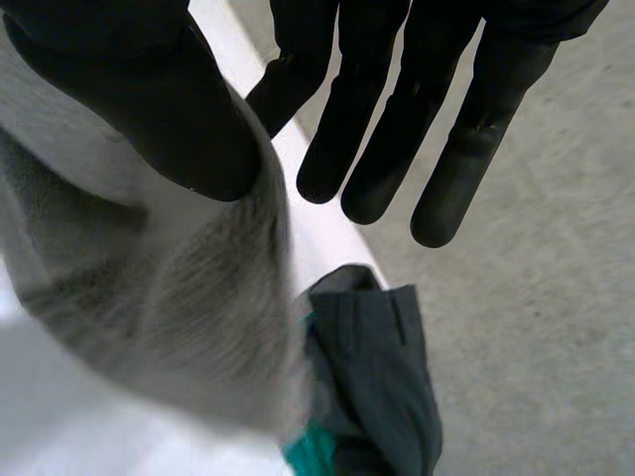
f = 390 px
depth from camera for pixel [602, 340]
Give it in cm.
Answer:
Close to 61.5 centimeters.
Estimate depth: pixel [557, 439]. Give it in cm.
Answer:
Approximately 68.6 centimeters.
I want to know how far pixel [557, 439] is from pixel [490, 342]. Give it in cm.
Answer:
That's roughly 20.6 centimeters.
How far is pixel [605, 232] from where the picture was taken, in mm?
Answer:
The depth is 578 millimeters.
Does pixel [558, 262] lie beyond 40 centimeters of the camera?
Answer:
yes
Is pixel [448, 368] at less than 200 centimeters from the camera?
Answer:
yes
